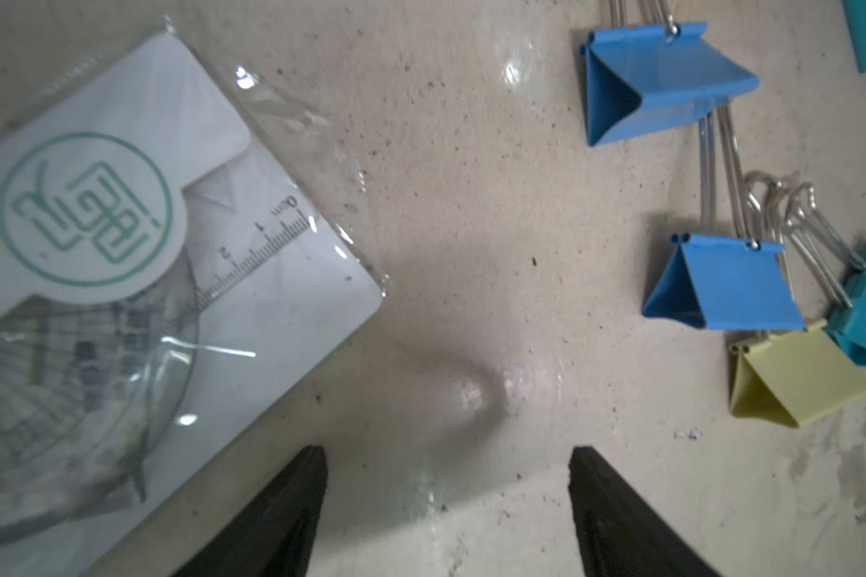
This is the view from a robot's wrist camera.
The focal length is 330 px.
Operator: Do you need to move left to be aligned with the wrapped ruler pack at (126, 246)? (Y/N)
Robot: Y.
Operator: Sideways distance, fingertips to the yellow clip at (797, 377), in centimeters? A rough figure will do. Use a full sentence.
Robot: The side offset from the fingertips to the yellow clip at (797, 377) works out to 14 cm to the right.
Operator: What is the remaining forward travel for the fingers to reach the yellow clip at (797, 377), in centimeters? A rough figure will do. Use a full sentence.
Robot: The forward offset of the yellow clip at (797, 377) from the gripper's fingertips along the approach axis is 4 cm.
